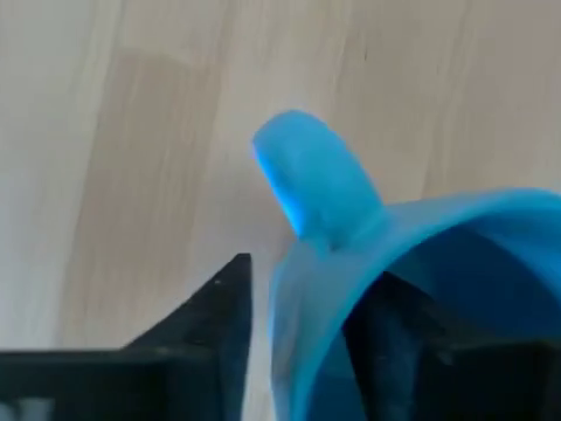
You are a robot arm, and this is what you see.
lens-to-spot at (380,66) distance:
16.6 centimetres
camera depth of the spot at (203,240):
15.7 centimetres
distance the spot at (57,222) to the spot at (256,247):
8.2 centimetres
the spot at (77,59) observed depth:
14.7 centimetres
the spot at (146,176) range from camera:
15.3 centimetres
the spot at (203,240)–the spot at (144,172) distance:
3.7 centimetres
